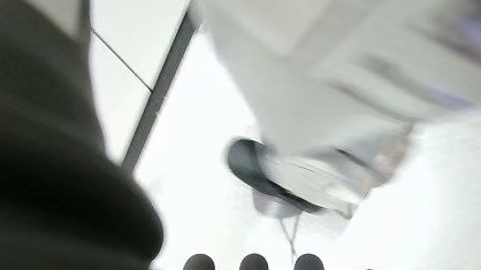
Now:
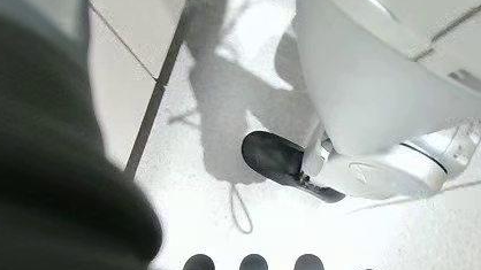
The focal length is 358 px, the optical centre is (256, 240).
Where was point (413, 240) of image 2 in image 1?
[405, 252]
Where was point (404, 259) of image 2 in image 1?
out of view
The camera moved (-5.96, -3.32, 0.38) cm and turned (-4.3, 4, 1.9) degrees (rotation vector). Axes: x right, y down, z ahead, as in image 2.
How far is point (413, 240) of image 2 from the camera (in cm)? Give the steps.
Same point in image 1: (405, 252)
Lens distortion: small
Without the rotation = (405, 252) rotated by (4.3, -4, -1.9) degrees = (376, 221)
Shift in x = 376 - 413 = -37 px
Pixels from centre = 376 - 256 = 120 px
Depth = (focal length * move right - pixels from centre * move ahead) / shift = (358 * (-5.96) - 120 * 0.38) / (-37) = (-2133.68 - 45.6) / (-37) = -2179.28 / (-37) = 58.9 cm
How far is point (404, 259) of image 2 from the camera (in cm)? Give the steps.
Same point in image 1: out of view, so can't triangulate
Depth by eye ~ 59.7 cm
